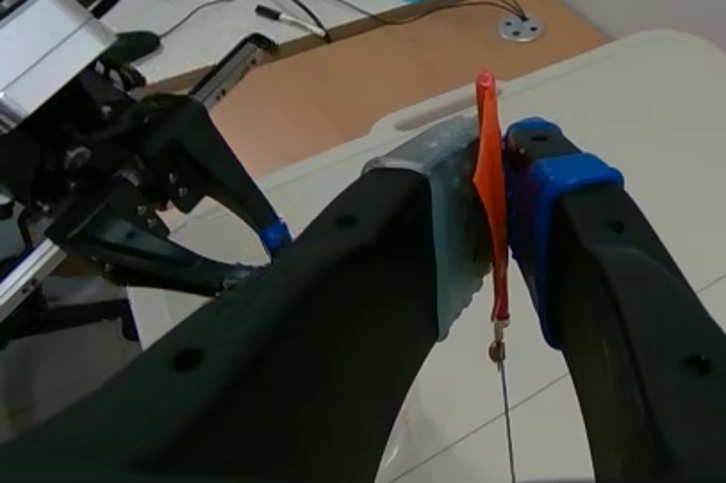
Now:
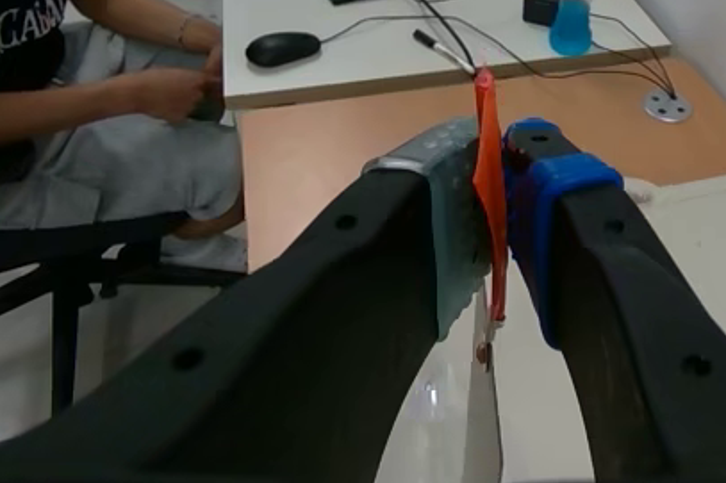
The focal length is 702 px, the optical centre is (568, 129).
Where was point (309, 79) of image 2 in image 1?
[157, 73]
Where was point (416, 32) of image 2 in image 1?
[258, 8]
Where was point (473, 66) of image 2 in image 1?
[324, 29]
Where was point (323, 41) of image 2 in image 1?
[162, 35]
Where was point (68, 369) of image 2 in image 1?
out of view
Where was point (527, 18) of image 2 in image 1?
out of view
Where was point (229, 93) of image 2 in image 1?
hidden
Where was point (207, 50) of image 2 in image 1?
hidden
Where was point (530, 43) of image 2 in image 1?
out of view
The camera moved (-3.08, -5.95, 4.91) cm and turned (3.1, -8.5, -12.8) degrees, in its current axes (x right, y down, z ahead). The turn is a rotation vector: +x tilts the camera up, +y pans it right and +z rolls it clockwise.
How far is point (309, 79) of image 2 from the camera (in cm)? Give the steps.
In image 1: (157, 73)
Lens distortion: small
Without the rotation = (157, 73) rotated by (-3.1, 8.5, 12.8) degrees = (304, 41)
Parallax in y = 41 - 79 = -38 px
Pixels from centre = 41 - 129 = -88 px
Depth = (focal length × move down - pixels from centre × move ahead) / parallax = (702 × (-5.95) - (-88) × 4.91) / (-38) = (-4176.9 - (-432.08)) / (-38) = -3744.82 / (-38) = 98.5 cm
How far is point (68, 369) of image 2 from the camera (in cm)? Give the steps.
In image 1: out of view, so can't triangulate
Depth by eye ≈ 129.1 cm
